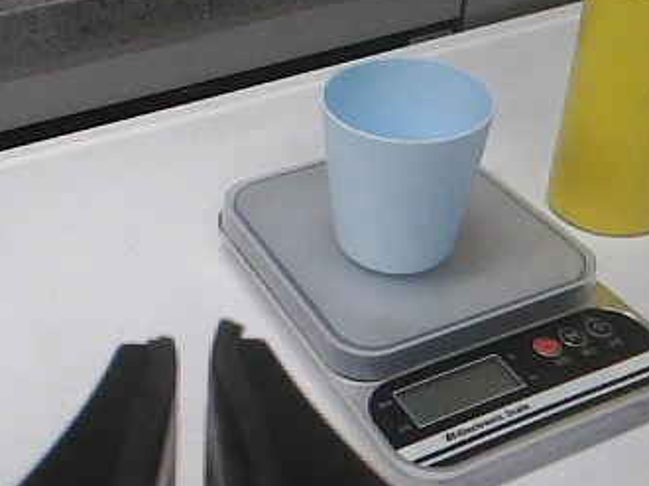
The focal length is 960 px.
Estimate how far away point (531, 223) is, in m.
0.483
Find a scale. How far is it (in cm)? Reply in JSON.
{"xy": [476, 357], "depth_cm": 43.1}
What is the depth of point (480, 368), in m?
0.426
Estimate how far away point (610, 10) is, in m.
0.467
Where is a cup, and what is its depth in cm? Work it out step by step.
Pixel: (408, 121)
Opposite edges: (408, 58), (408, 272)
Apparent span = 272 - 58 = 214 px
Actual span ≈ 10.0 cm
Depth = focal length * actual span / apparent span = 960 * 10.0 / 214 = 44.9 cm
